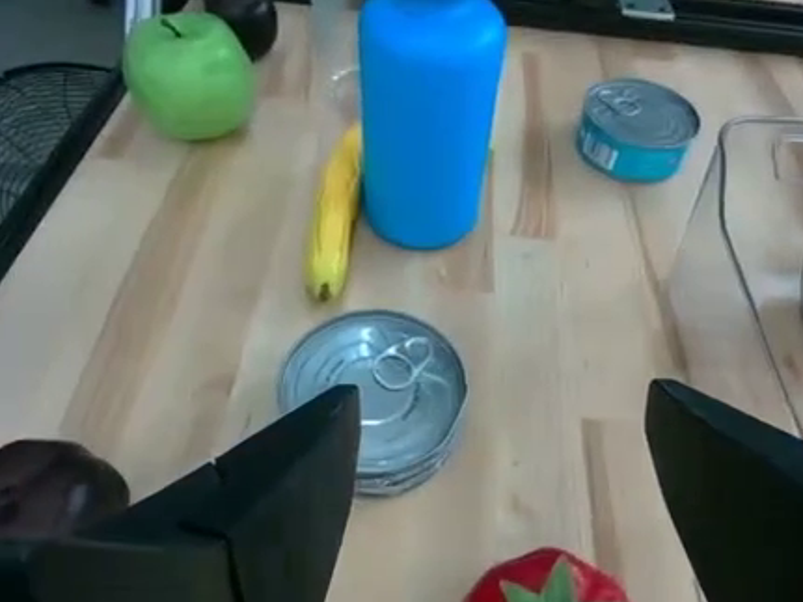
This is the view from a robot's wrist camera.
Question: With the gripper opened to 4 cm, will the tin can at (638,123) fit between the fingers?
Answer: no

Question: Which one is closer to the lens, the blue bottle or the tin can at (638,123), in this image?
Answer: It looks like the blue bottle is nearer.

